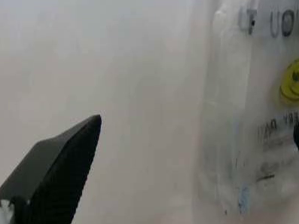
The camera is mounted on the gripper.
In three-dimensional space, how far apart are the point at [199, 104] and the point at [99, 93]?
197 mm
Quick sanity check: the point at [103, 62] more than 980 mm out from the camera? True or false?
false
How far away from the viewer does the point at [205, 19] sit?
445 mm
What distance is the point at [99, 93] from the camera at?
492 mm
